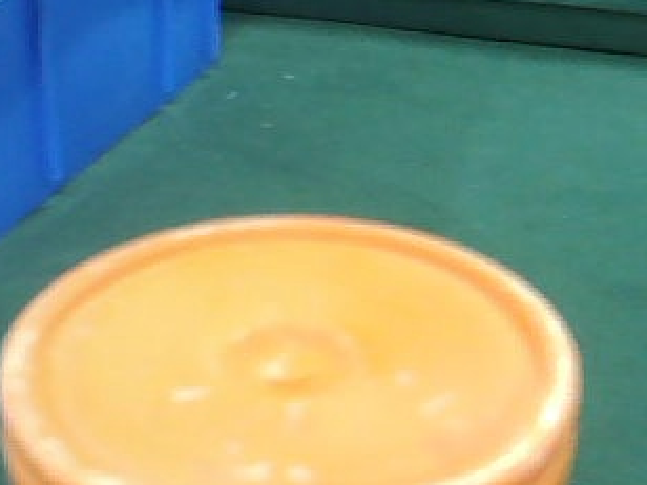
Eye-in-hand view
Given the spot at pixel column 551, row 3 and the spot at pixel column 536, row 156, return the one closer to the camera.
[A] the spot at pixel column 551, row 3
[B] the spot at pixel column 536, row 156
[B] the spot at pixel column 536, row 156
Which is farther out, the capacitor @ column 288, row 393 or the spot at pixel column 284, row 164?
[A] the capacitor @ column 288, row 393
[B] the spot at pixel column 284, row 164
[B] the spot at pixel column 284, row 164
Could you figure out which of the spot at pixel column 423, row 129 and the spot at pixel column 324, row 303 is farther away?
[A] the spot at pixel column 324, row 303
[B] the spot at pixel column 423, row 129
[B] the spot at pixel column 423, row 129
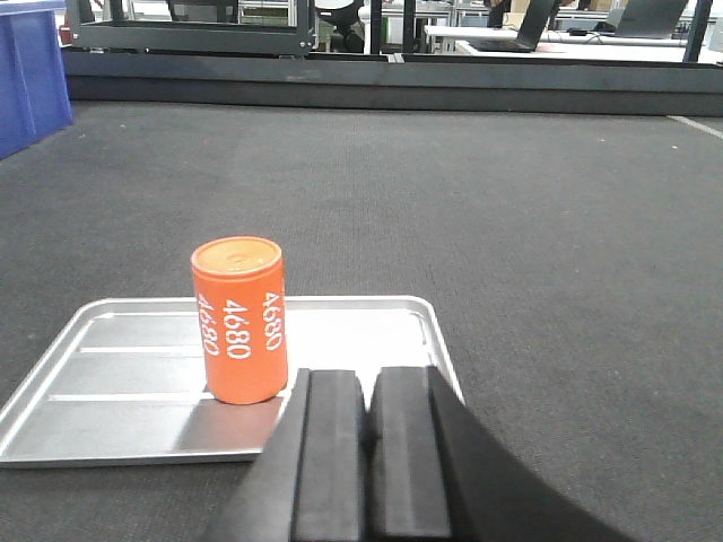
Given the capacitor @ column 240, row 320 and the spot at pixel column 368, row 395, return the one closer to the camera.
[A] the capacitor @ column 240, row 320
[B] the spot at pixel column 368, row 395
[A] the capacitor @ column 240, row 320
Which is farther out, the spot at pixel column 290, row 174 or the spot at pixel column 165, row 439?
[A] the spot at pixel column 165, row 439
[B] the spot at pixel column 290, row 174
[B] the spot at pixel column 290, row 174
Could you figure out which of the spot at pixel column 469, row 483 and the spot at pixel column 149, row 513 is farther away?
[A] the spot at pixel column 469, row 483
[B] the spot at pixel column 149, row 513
[B] the spot at pixel column 149, row 513
